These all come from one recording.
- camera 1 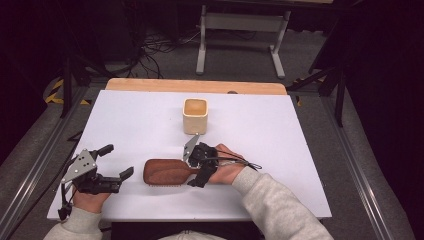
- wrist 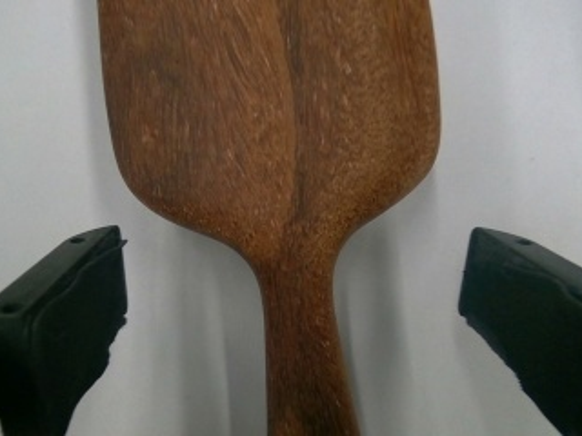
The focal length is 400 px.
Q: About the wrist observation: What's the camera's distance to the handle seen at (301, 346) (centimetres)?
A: It's roughly 9.0 cm from the lens.
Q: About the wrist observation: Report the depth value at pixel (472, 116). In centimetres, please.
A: Approximately 13.7 cm.
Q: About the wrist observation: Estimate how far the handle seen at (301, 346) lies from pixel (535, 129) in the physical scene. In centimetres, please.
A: I'd say 10.9 cm.
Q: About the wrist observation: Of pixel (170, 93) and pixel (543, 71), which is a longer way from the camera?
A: Pixel (543, 71) is farther.
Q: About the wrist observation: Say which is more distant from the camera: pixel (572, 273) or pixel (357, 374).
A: Pixel (357, 374) is further.
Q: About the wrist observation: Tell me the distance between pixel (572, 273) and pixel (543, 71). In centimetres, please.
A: Roughly 9.9 cm.
